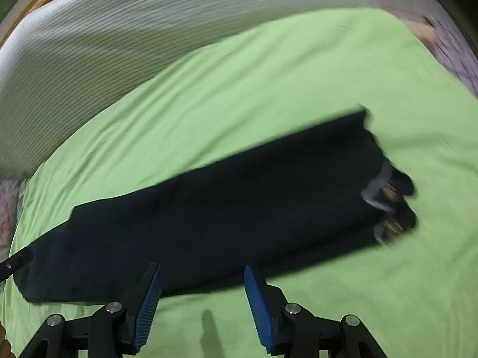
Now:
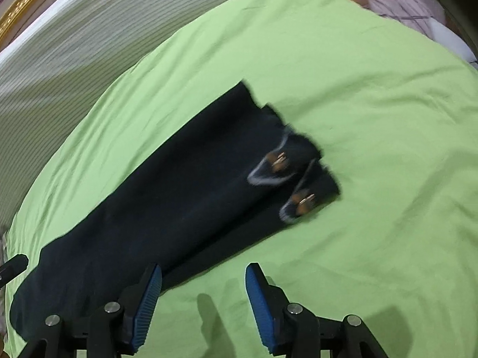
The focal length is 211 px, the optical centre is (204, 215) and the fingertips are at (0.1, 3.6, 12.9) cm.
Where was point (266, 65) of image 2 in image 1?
[359, 91]
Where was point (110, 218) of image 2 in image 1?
[185, 193]
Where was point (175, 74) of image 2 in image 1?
[266, 68]
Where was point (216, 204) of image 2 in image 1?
[325, 211]
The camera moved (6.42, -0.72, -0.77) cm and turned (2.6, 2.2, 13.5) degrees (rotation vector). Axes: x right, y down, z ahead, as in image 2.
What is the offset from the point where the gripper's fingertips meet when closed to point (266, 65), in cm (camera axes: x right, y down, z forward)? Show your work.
Same point in image 1: (359, 91)
Lens distortion: too large to triangulate
Estimated depth ≈ 16.5 cm
Right of the camera ≈ 6.2 cm
Down from the camera ≈ -15.0 cm
Offset = (right, down, depth) - fingertips = (6.2, -15.0, 16.5) - (0.1, 3.6, 12.9) = (6.1, -18.6, 3.6) cm
Between the fingers? no
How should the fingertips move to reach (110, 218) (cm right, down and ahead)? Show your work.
Same point in image 1: (185, 193)
Lens distortion: too large to triangulate
Estimated depth ≈ 20.1 cm
Right of the camera ≈ -9.7 cm
Down from the camera ≈ 0.3 cm
Offset = (right, down, depth) - fingertips = (-9.7, 0.3, 20.1) - (0.1, 3.6, 12.9) = (-9.8, -3.3, 7.2) cm
Between the fingers? no
